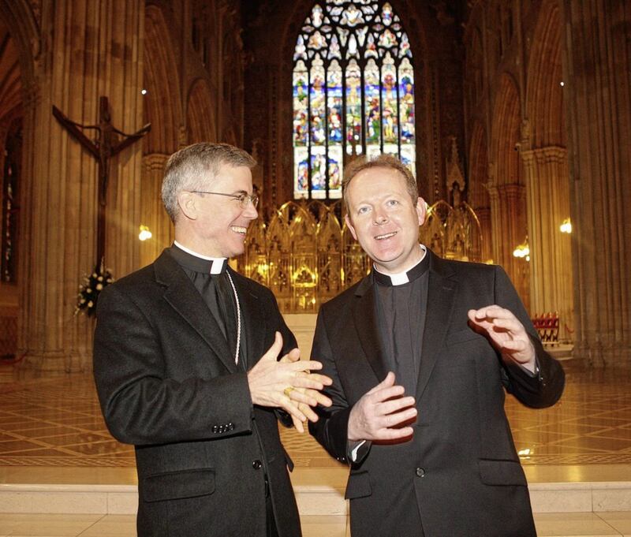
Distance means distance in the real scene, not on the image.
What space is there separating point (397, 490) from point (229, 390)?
537 mm

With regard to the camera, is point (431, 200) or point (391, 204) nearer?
point (391, 204)

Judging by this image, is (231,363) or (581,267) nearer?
(231,363)

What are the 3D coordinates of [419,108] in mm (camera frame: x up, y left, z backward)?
(5861, -3797, -22922)

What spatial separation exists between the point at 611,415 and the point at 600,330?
555 cm

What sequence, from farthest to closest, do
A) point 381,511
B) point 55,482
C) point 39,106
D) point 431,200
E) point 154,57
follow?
point 431,200 > point 154,57 > point 39,106 > point 55,482 > point 381,511

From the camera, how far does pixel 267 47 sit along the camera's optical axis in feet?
76.5

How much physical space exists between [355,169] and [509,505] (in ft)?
3.43

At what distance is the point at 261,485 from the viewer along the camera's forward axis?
5.59 ft

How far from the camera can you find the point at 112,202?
32.9 ft

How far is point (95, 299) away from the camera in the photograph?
8891 millimetres

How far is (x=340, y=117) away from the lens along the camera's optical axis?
23.2 metres

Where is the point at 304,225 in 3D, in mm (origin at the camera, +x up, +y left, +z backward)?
(857, 214, -12594)

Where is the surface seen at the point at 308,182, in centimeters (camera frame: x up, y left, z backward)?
(313, 27, -2277)

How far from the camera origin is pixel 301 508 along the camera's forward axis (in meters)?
3.23

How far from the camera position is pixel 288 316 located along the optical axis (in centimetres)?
805

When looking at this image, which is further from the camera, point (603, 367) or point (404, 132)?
point (404, 132)

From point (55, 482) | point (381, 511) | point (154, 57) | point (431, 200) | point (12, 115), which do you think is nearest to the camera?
point (381, 511)

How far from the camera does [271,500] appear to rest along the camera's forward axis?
1.73 m

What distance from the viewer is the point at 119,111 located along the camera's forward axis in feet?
33.7

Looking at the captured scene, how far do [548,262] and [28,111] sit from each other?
11873 millimetres

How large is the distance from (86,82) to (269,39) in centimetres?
1469

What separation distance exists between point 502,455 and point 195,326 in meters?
0.90
